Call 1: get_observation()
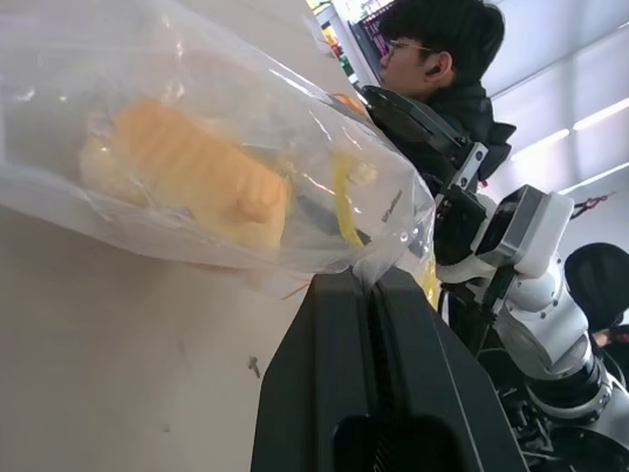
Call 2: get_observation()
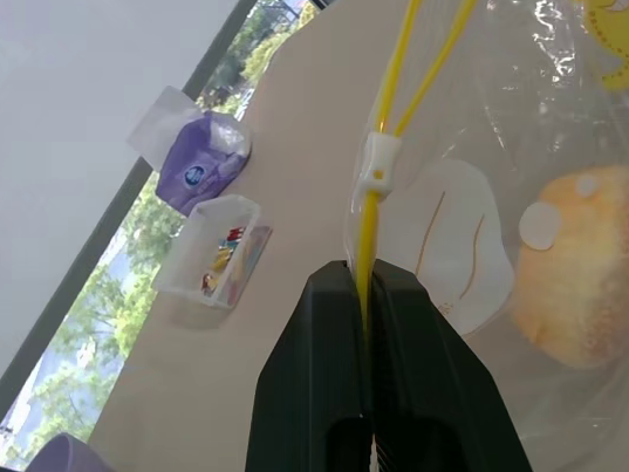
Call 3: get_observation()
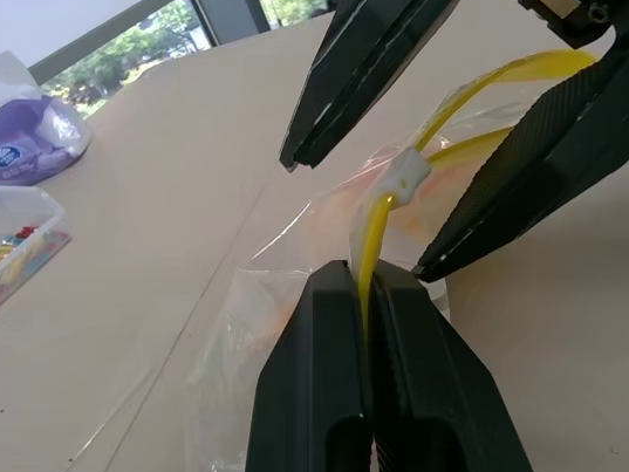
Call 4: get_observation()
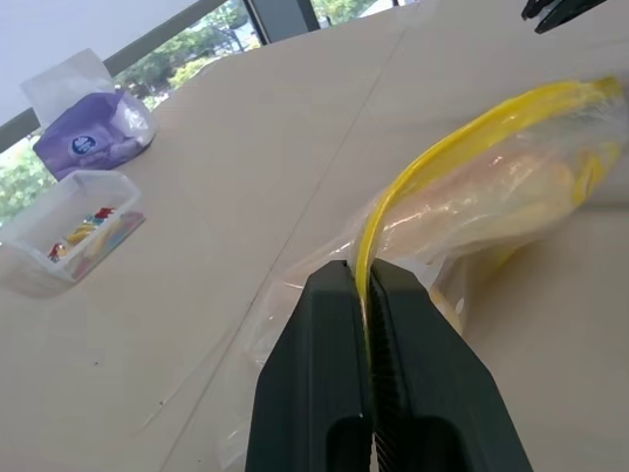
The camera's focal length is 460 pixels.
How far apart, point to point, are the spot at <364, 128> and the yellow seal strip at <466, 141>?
Around 27.3 cm
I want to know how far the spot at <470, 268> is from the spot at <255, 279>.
Around 13.8 cm
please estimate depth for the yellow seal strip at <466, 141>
Around 11.8 cm
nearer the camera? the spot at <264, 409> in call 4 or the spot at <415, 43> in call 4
The spot at <264, 409> in call 4
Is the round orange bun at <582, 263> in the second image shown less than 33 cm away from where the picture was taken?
Yes
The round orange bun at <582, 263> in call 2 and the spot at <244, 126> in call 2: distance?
Around 49.8 cm
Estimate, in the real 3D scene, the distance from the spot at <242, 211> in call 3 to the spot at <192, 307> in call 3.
Around 8.2 cm
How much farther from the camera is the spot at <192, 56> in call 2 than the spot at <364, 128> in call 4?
41.3 cm
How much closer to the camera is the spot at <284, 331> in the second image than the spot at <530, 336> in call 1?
26.0 cm
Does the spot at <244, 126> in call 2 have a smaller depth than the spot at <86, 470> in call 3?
No
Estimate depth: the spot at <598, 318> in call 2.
Around 15.0 cm
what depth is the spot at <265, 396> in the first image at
Around 6.4 cm
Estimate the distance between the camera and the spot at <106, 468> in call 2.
Around 37.3 cm
